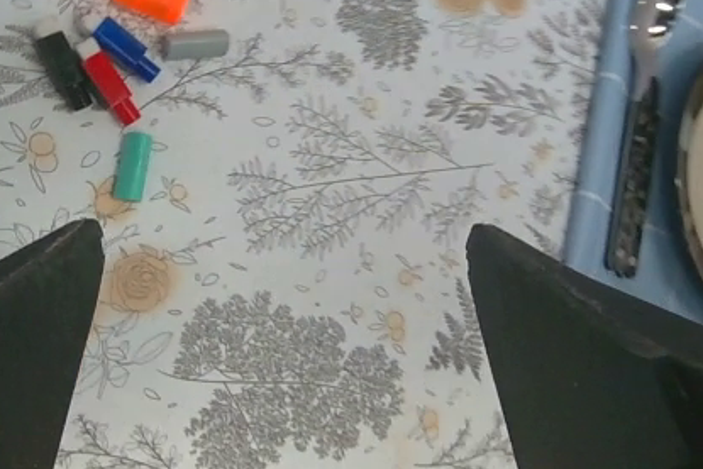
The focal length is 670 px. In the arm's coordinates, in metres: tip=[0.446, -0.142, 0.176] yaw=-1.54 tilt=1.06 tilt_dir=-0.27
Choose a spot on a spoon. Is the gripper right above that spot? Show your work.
Spoon: pixel (642, 109)
Spot straight below the gripper: (111, 232)
Offset right in the picture ≈ 0.348 m
Offset up in the picture ≈ 0.084 m
Picture right, in the arm's axes = (cos(yaw), sin(yaw)) = (cos(-1.54), sin(-1.54)) = (0.031, -1.000)
Picture up, in the arm's axes = (-sin(yaw), cos(yaw)) = (1.000, 0.031)
Move = offset right × picture right + offset up × picture up = 0.348 × (0.031, -1.000) + 0.084 × (1.000, 0.031) = (0.095, -0.345) m
Goal = tip + move = (0.446, -0.142) + (0.095, -0.345) = (0.541, -0.487) m
Distance to move = √(0.095² + (-0.345)²) = 0.358 m
Lined up (within 0.02 m)? 0.358 ≥ 0.02, so no
